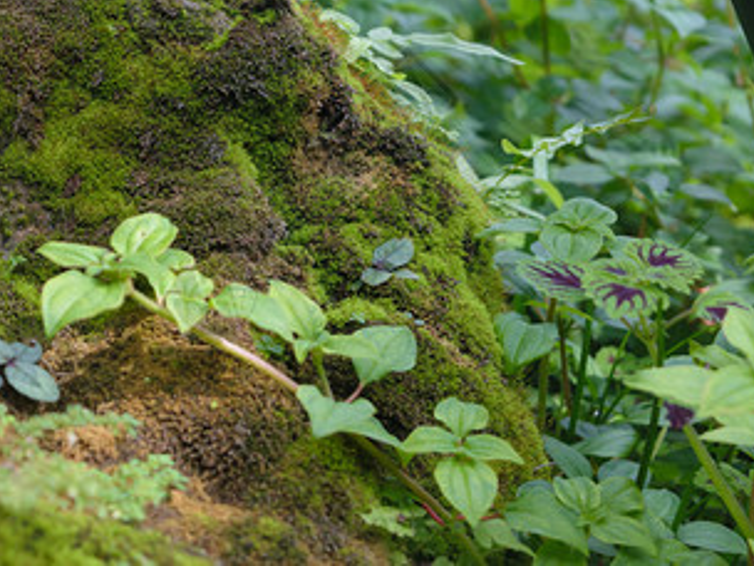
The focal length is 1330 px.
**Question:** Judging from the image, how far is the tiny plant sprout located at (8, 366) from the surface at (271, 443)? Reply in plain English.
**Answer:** The real-world distance between the tiny plant sprout located at (8, 366) and the surface at (271, 443) is approximately 13.6 centimetres.

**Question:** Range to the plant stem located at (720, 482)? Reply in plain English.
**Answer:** Relative to the camera, the plant stem located at (720, 482) sits at a depth of 68.9 centimetres.

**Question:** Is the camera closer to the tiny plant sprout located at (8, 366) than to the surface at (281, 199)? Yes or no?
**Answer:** yes

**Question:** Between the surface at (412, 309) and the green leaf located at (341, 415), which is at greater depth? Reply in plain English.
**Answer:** In terms of distance to the camera, between the surface at (412, 309) and the green leaf located at (341, 415) the larger belongs to the surface at (412, 309).

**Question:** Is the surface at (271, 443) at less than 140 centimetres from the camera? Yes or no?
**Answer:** yes

